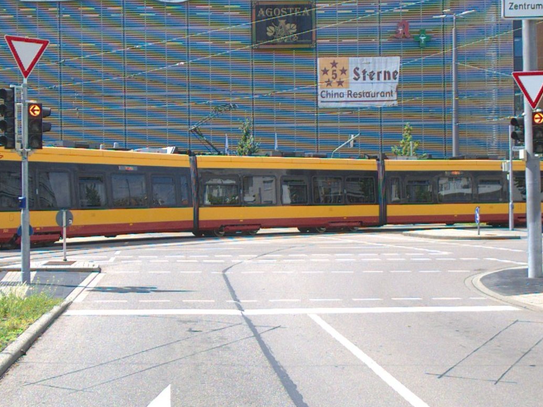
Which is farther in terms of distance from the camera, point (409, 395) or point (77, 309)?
point (77, 309)

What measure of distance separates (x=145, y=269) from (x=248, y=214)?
59.6ft

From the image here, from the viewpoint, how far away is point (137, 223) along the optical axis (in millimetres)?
32392

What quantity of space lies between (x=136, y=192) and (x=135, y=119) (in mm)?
35911

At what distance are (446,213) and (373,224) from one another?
13.5 ft

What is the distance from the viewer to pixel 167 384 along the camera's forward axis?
23.7 feet

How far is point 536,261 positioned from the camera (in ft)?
73.7

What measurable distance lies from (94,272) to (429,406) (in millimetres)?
12467

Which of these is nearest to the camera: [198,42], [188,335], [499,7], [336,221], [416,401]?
[416,401]

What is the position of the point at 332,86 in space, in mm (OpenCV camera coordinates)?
(5115, -9372, 72025)

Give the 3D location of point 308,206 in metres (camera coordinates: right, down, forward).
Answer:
(1.67, 0.15, 39.20)

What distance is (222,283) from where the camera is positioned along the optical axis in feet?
53.5

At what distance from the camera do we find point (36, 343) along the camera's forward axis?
9094 millimetres

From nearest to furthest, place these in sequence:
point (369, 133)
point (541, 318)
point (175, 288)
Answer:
point (541, 318)
point (175, 288)
point (369, 133)

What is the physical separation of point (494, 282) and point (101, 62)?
58.2 m

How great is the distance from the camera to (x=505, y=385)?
7.60 m

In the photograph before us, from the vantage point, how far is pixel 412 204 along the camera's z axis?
42598 mm

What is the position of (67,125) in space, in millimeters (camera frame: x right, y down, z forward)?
(-17083, -6268, 70508)

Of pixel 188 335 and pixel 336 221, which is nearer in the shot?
pixel 188 335

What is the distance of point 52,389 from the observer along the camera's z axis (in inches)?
275

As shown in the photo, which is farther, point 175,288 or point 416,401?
point 175,288

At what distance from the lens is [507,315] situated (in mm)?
12321

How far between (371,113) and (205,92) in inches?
554
